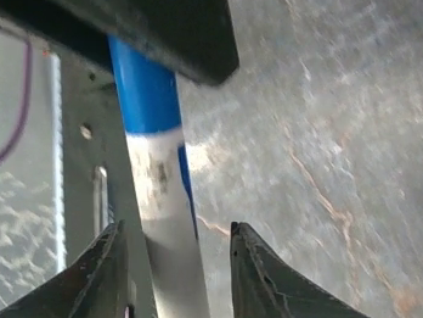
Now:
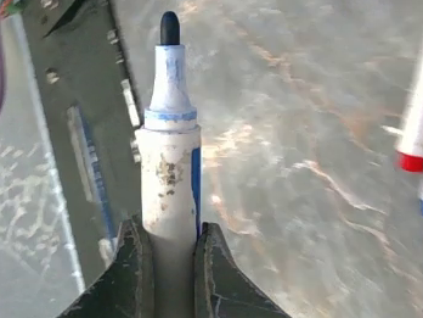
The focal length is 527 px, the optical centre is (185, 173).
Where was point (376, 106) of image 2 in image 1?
out of view
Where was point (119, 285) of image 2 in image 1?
on the gripper
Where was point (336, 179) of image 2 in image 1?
out of view
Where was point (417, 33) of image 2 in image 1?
out of view
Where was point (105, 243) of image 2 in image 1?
hidden
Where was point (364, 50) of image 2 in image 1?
out of view
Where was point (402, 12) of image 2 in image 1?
out of view
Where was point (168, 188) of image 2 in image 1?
moved
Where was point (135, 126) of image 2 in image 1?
hidden
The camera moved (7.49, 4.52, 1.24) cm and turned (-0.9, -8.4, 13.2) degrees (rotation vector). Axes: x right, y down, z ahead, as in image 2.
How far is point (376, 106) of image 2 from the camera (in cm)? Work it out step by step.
Match in image 1: out of view, so can't triangulate
Depth ≈ 20.1 cm
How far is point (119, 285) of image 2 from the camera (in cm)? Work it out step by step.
Match in image 1: it moves with the camera, so can't triangulate
Depth ≈ 9.6 cm
